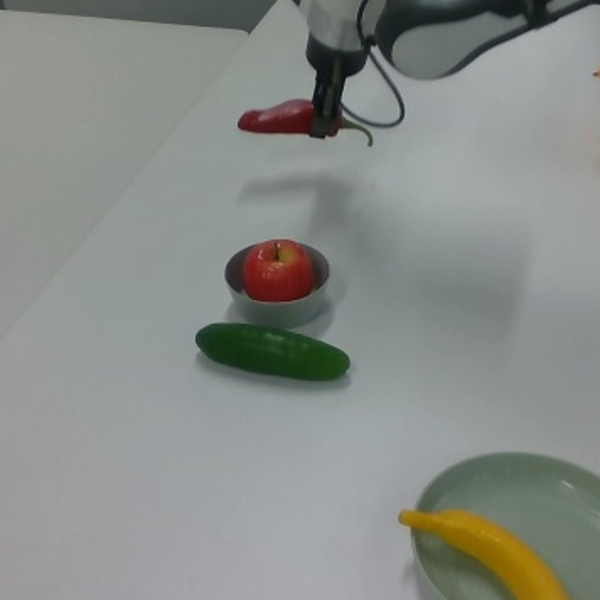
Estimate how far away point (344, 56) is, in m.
1.19
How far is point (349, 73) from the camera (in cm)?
121.2
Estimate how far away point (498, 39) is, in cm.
100.9
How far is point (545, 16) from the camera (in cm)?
98.1
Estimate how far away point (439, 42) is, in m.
1.01
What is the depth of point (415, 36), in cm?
101.5
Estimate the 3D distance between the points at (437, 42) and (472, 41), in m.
0.03
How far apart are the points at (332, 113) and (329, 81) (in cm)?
3.8
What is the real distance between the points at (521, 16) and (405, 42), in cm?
11.3
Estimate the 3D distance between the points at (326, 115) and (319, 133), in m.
0.09
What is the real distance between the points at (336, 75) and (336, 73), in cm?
0.3
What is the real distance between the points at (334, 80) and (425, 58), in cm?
20.5
